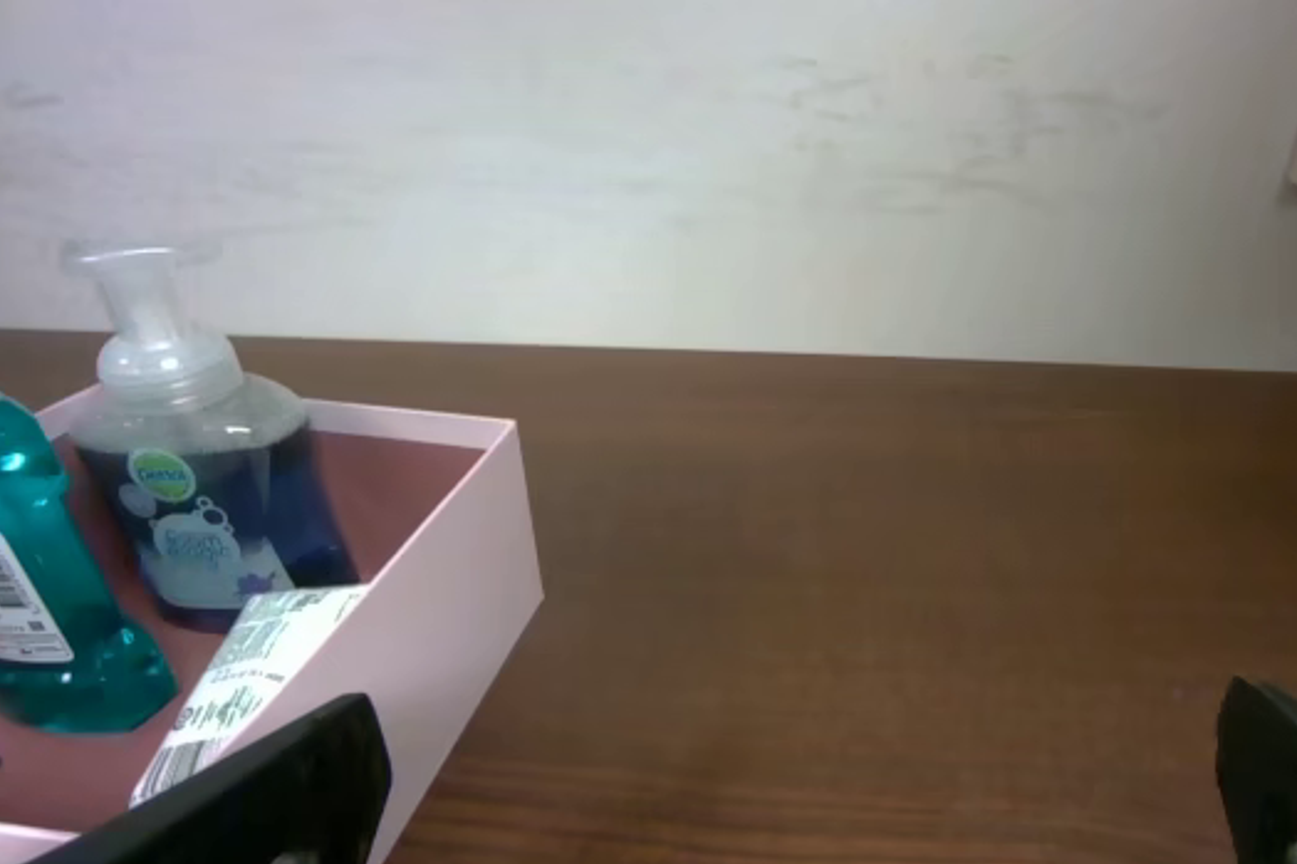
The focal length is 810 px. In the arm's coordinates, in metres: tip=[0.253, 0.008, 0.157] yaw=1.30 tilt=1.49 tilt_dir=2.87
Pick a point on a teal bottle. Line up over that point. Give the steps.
Teal bottle: at (75, 667)
Going straight down, the gripper lands: below the image
Gap right in the image ≈ -0.242 m
Gap up in the image ≈ 0.139 m
Image right, in the arm's axes = (cos(yaw), sin(yaw)) = (cos(1.30), sin(1.30)) = (0.267, 0.964)
Image up, in the arm's axes = (-sin(yaw), cos(yaw)) = (-0.964, 0.267)
Move = gap right × image right + gap up × image up = -0.242 × (0.267, 0.964) + 0.139 × (-0.964, 0.267) = (-0.199, -0.196) m
Goal = tip + move = (0.253, 0.008) + (-0.199, -0.196) = (0.054, -0.188) m
Distance to move = √((-0.199)² + (-0.196)²) = 0.279 m
Lined up before the move (within 0.02 m)? 0.279 ≥ 0.02, so no
